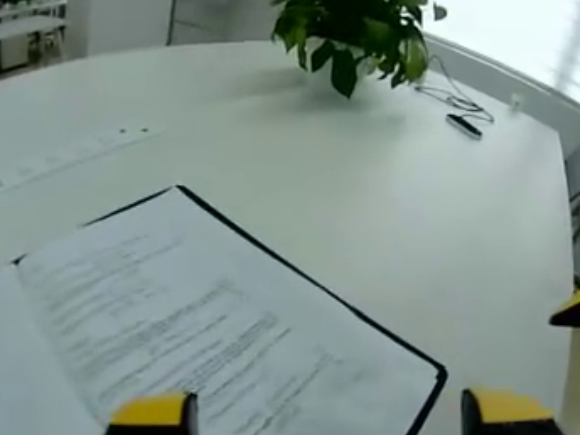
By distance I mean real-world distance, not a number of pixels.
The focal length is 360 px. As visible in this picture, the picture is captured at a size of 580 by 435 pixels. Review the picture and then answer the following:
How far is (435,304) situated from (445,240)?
0.112 m

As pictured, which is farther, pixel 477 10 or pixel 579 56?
pixel 477 10

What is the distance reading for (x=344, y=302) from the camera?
0.928 ft

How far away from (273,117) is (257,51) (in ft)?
2.147

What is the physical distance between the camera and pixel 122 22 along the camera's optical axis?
2.215 m

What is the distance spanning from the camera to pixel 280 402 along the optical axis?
0.194 metres

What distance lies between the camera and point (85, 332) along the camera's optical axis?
206 millimetres

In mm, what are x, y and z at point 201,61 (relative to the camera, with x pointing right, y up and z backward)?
(-245, 416, -870)

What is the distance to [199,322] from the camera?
23.3cm

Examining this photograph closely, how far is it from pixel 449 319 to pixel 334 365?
0.127 metres

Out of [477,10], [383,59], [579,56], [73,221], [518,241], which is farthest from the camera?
[477,10]

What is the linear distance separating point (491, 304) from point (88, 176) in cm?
46.2

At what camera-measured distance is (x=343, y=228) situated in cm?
36.6

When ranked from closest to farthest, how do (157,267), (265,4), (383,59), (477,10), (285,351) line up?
(285,351) → (157,267) → (383,59) → (477,10) → (265,4)

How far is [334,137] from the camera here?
0.569 meters

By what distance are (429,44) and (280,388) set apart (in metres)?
2.346

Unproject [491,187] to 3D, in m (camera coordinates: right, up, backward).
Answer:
(0.342, 0.054, -0.537)

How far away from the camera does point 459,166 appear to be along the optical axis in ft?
1.918

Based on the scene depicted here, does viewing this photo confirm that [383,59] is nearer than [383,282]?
No

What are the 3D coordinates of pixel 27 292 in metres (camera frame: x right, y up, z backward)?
(-0.207, -0.054, -0.217)

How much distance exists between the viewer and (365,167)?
1.625ft

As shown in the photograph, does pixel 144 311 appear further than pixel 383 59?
No

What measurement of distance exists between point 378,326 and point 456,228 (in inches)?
8.24
